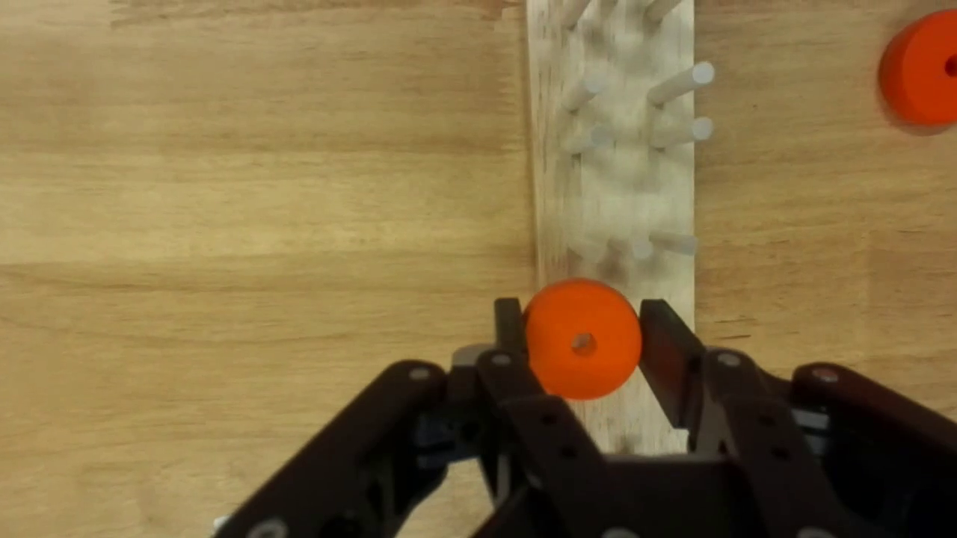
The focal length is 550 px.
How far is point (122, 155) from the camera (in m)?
0.19
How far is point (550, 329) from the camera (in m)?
0.16
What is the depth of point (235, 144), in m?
0.19
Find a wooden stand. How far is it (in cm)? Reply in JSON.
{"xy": [613, 189], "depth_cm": 19.2}
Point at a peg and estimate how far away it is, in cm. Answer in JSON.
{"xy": [685, 133], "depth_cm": 17.3}
